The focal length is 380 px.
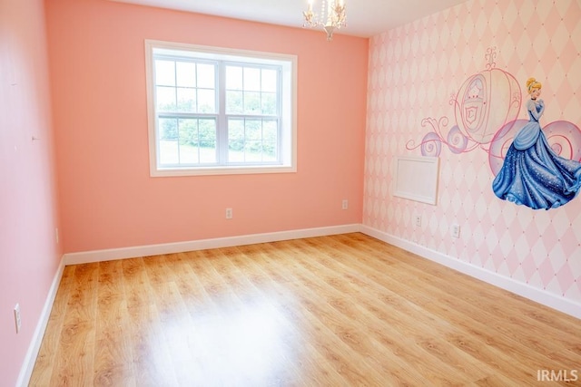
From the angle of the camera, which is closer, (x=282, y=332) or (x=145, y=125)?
(x=282, y=332)

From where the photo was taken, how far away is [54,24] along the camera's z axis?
338 cm

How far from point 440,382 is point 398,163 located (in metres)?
2.76

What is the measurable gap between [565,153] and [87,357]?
344cm

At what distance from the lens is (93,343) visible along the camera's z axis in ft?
7.58

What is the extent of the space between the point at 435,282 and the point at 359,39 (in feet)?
10.1

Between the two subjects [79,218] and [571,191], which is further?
[79,218]

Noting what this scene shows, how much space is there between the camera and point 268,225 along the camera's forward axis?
179 inches

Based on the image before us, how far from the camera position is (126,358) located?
2168 mm

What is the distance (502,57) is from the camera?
3131 mm

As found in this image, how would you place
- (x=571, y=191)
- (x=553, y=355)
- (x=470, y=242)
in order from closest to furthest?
(x=553, y=355)
(x=571, y=191)
(x=470, y=242)

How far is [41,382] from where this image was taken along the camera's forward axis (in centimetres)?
195

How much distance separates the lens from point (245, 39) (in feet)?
13.5

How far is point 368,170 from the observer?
16.2 ft

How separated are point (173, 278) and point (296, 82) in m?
2.59

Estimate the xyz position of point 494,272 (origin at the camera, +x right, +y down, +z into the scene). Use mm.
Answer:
(1776, 688, 3299)

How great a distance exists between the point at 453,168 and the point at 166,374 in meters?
3.02

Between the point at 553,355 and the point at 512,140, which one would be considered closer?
the point at 553,355

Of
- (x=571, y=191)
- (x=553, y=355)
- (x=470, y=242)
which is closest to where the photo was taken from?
(x=553, y=355)

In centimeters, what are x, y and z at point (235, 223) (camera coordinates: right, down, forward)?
(-63, 35, 436)

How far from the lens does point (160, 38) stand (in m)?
3.77

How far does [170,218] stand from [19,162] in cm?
198

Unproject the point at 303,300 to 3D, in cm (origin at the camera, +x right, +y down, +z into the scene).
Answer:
(10, 84, 296)
